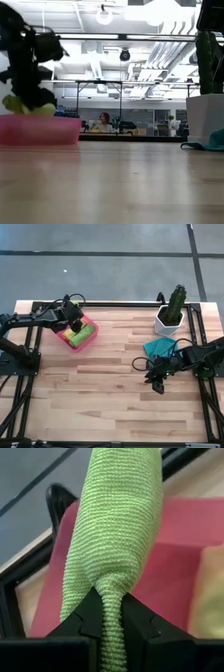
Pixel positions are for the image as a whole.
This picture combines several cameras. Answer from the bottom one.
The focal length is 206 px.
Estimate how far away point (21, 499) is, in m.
1.617
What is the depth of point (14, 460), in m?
1.823
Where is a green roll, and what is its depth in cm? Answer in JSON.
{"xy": [111, 614], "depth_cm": 8.2}
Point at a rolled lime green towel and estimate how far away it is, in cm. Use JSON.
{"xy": [117, 529], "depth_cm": 9.6}
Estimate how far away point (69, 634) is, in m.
0.060
